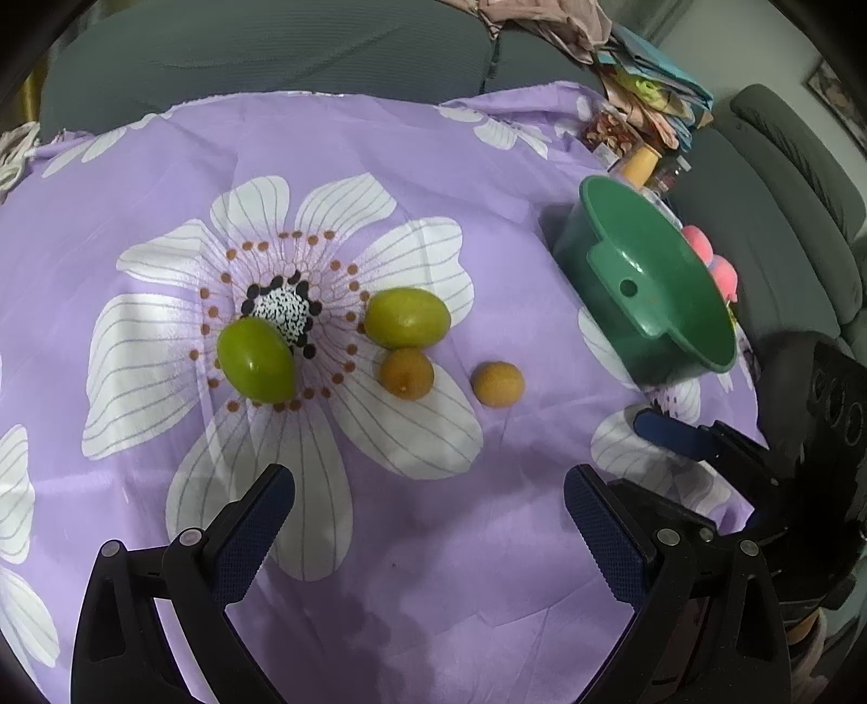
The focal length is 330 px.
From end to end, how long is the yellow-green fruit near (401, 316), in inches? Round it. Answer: 2
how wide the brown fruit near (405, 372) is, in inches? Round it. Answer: 1
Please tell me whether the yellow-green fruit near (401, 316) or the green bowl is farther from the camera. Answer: green bowl
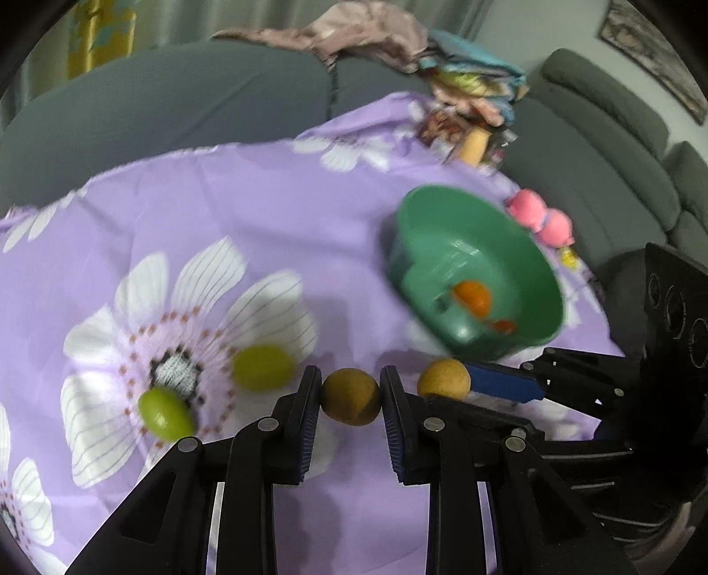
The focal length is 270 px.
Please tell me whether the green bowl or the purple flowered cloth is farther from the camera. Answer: green bowl
